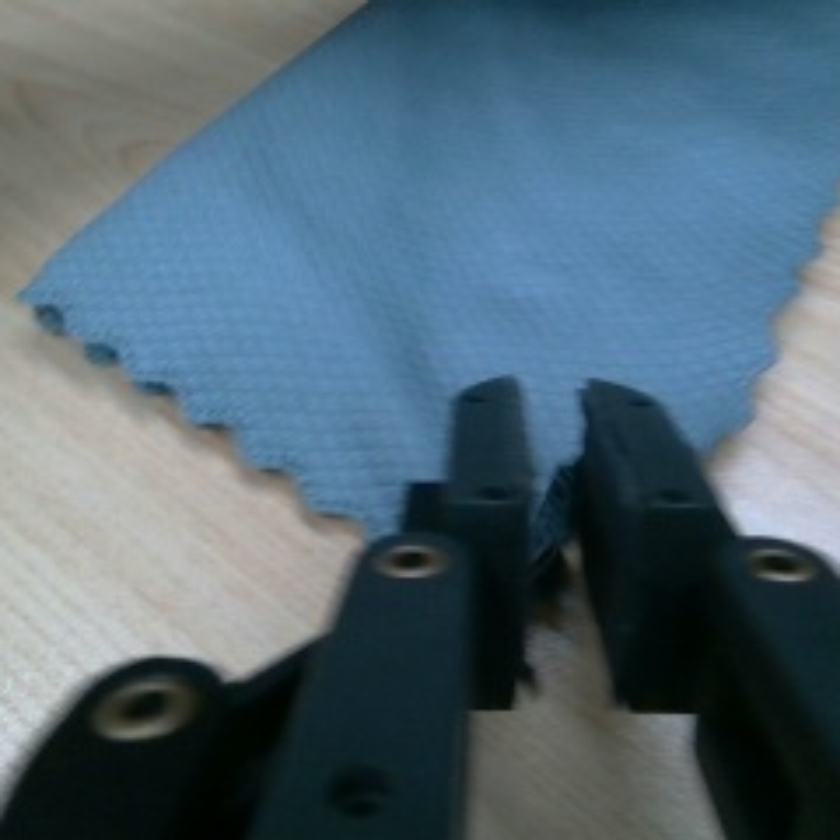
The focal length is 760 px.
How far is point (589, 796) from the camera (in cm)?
9.7
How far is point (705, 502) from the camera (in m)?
0.07
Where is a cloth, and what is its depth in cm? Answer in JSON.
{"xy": [519, 187], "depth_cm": 16.1}
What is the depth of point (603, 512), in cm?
8.3
